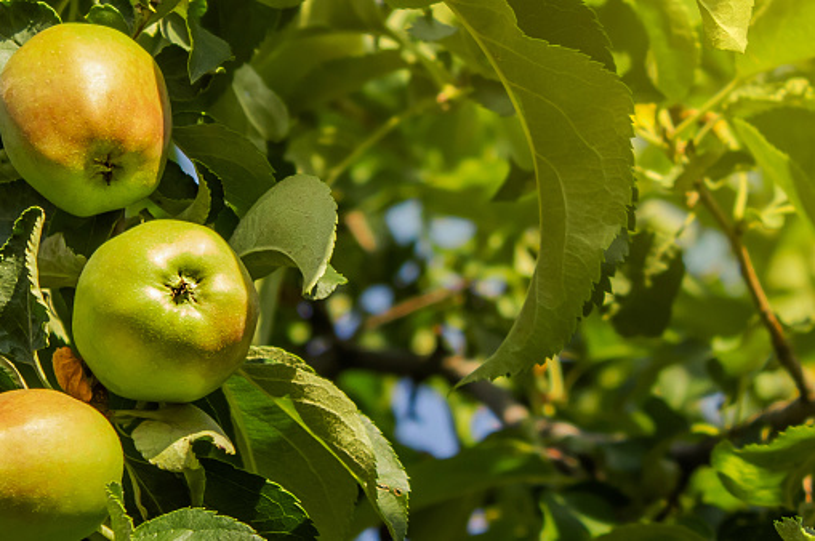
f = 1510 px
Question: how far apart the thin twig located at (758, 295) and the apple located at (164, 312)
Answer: Just about 17.8 inches.

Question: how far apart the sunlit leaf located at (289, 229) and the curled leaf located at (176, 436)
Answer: Just about 3.5 inches.

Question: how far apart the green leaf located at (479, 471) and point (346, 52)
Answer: Just about 10.6 inches.

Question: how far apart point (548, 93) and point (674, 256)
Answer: Just about 12.7 inches.

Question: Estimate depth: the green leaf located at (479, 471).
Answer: Looks like 35.7 inches.

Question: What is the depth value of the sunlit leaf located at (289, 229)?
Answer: Around 22.5 inches.

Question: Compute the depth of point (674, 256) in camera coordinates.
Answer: Depth: 36.1 inches.

